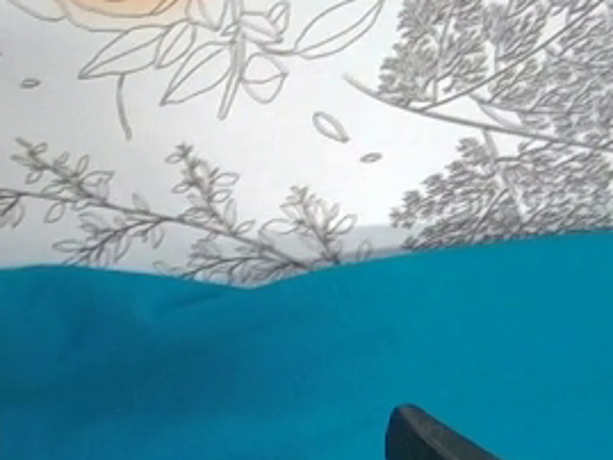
Give me the range from the camera to the spot at <395, 433>. (in inches) No need to be exact. Number only. -> 6
Tell me if the spot at <80, 260> is beyond 4.7 inches from the camera. -> Yes.
Please determine how far apart the spot at <33, 276> and the spot at <395, 433> are. (in inches) No need to be exact. Number only. -> 3
How far away does the spot at <377, 80> sit from the point where this was shot? (in inches) No need to be exact. Number only. -> 8
How far away does the spot at <481, 297> sit from the point where this was shot? (in inches) No need to be exact. Number only. -> 8
Taking 13 inches as the threshold, is the spot at <44, 397> beyond it from the camera? -> No.
How far are the spot at <44, 397> and the spot at <481, 297> from each other? (in inches) No need to be exact. Number only. -> 4
